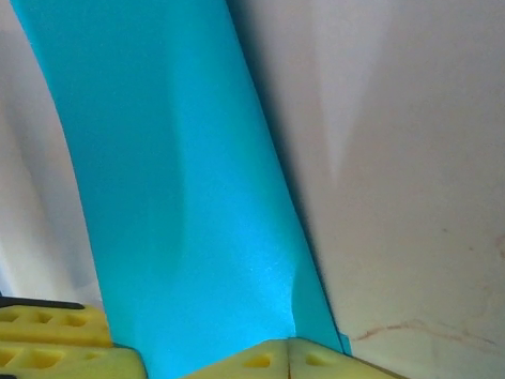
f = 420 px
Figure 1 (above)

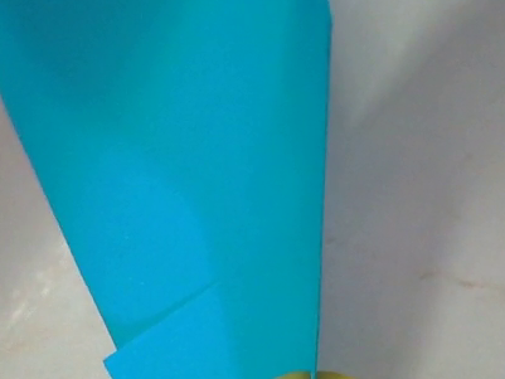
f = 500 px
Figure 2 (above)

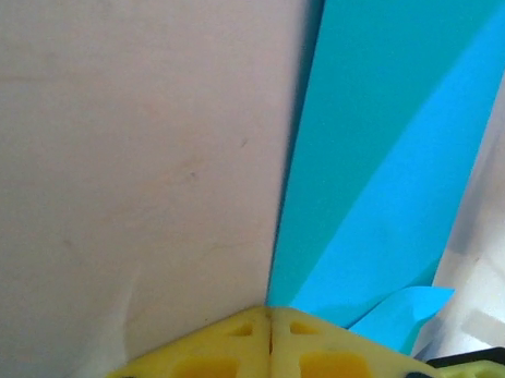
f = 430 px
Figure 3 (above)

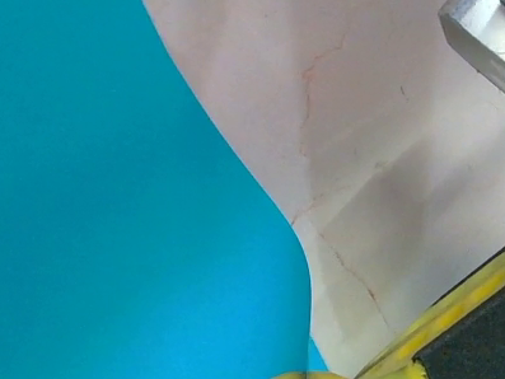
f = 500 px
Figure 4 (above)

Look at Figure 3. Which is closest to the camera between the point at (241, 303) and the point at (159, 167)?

It's the point at (159, 167).

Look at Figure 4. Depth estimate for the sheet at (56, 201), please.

5.0 inches, roughly.

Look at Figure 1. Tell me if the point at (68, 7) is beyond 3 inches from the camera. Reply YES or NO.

YES.

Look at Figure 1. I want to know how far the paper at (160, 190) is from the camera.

Estimated at 4.2 inches.

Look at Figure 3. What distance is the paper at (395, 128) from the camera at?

The camera is 4.2 inches from the paper at (395, 128).

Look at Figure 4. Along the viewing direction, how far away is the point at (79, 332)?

I'd say 4.7 inches.

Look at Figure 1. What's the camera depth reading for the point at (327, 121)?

It's 2.6 inches away.

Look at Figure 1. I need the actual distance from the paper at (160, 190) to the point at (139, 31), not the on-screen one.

Around 1.4 inches.

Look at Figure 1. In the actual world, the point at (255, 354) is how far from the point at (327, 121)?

That's roughly 1.8 inches.

